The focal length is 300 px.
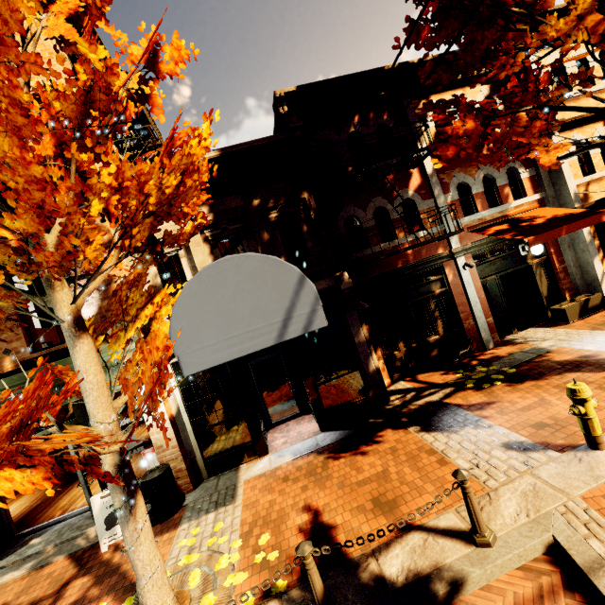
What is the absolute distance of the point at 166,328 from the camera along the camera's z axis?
13.8 ft

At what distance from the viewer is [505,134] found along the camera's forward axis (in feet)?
24.6

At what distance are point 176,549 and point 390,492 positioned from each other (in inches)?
151

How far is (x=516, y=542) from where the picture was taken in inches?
135

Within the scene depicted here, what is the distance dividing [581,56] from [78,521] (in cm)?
1828

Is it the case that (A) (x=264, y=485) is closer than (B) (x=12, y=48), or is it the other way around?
(B) (x=12, y=48)

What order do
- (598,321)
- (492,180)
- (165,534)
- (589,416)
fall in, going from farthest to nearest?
1. (492,180)
2. (598,321)
3. (165,534)
4. (589,416)

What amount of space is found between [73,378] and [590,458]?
656 centimetres

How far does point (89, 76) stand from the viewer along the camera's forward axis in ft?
10.6

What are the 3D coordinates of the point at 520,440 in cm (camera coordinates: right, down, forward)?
(363, 231, 504)

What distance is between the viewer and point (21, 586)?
5738mm

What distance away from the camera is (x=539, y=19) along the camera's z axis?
5223 mm

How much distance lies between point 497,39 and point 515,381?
7.51 metres

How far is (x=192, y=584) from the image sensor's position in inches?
171

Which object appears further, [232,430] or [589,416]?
[232,430]

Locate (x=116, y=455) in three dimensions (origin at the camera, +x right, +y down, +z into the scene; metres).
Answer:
(-2.18, 1.79, 3.55)

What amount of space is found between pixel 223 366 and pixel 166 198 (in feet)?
15.3

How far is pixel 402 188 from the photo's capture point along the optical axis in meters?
9.67

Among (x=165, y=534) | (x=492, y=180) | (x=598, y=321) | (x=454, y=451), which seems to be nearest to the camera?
(x=454, y=451)

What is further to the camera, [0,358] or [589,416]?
[0,358]

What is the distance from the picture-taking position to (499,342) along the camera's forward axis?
9.95 metres

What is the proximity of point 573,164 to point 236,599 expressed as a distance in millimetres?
14442

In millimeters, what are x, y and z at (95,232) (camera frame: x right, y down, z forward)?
(-2355, -799, 3434)
